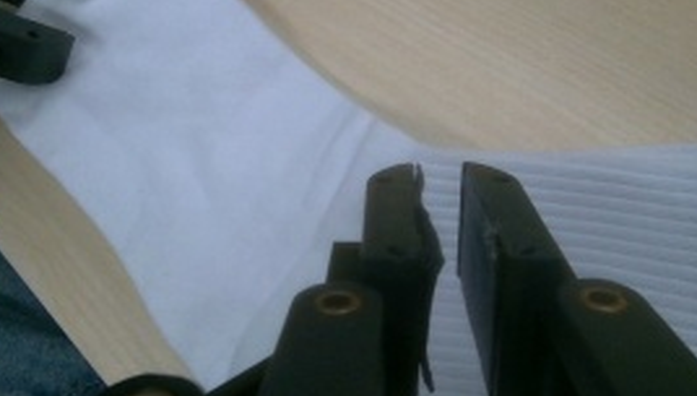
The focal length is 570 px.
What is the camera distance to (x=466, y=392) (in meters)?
0.139

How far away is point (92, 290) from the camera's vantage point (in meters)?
0.184

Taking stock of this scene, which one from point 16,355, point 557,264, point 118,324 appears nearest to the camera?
point 557,264

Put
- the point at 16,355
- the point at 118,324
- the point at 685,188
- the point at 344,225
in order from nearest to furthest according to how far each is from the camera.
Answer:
1. the point at 685,188
2. the point at 344,225
3. the point at 118,324
4. the point at 16,355

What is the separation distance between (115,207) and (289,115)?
6.5cm

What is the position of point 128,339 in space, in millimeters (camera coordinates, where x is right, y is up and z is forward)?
(-65, -42, 176)

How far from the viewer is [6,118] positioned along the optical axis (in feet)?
0.685

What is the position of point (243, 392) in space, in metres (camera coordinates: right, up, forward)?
(-0.012, -0.022, 0.066)

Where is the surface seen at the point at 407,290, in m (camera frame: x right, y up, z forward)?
(0.008, -0.012, 0.073)

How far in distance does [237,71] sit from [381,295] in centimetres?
12.7

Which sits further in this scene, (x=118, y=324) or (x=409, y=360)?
(x=118, y=324)

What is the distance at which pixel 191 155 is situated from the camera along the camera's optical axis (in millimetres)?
181

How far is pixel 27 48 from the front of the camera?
0.183 m

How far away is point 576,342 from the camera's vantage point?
61 mm

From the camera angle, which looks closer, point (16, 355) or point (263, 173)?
point (263, 173)

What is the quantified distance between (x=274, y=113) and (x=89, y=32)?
77 mm

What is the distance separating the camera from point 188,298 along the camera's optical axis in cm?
17.1

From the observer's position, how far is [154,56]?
190 millimetres

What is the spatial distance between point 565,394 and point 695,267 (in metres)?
0.085

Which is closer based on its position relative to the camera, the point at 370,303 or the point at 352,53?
the point at 370,303

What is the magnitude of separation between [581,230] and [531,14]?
0.063 meters

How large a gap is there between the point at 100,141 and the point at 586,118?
15.3 centimetres

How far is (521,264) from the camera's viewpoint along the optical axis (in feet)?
0.228
